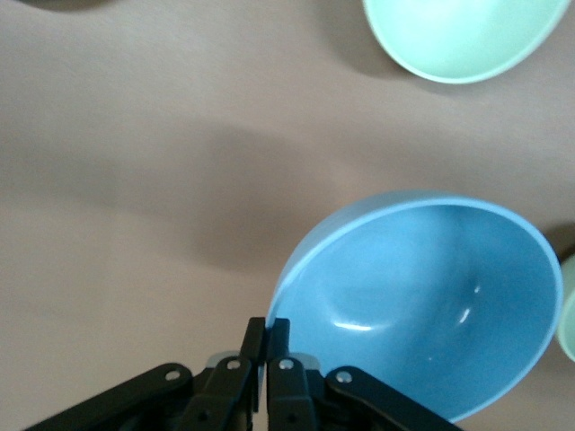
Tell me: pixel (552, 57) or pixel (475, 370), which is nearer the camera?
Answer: Pixel (475, 370).
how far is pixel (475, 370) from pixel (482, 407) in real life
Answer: 1.6 cm.
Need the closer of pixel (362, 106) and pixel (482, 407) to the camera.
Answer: Pixel (482, 407).
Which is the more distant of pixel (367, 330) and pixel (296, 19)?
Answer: Pixel (296, 19).
